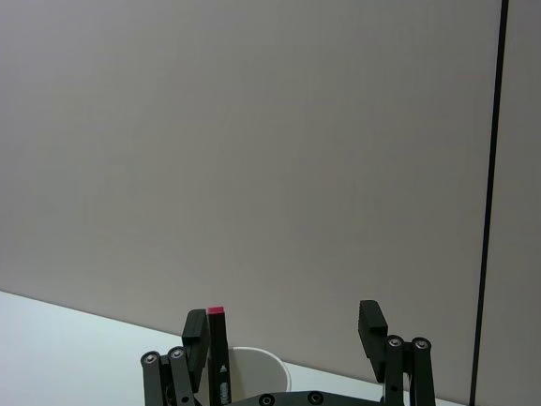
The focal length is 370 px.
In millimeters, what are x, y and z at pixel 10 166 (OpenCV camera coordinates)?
(-393, -55, 560)

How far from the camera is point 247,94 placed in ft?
1.17

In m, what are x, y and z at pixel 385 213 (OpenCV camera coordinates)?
(0.105, 0.009, 0.335)

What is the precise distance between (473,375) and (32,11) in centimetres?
63.2

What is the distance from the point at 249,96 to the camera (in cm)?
35.7

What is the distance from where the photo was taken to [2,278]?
0.68 metres

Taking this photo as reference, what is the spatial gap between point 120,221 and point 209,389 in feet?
0.95

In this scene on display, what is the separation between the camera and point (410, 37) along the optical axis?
0.931 feet

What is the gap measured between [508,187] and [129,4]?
397 millimetres

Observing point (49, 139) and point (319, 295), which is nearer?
point (319, 295)

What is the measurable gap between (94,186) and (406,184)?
0.39 metres

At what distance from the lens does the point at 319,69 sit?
321 millimetres

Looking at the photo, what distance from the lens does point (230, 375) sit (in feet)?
0.94

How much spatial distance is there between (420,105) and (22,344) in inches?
23.58

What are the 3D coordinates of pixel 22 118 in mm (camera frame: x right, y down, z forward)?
(-345, -118, 516)

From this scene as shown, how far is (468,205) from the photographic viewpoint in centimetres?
30.3

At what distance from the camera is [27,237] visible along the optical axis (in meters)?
0.60

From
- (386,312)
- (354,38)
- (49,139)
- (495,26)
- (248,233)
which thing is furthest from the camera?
(49,139)

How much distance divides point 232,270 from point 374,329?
302 millimetres

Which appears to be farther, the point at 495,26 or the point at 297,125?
the point at 297,125

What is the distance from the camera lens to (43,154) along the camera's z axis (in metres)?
0.52

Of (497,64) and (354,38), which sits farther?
(354,38)

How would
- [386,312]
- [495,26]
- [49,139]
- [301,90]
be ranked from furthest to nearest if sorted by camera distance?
[49,139]
[386,312]
[301,90]
[495,26]
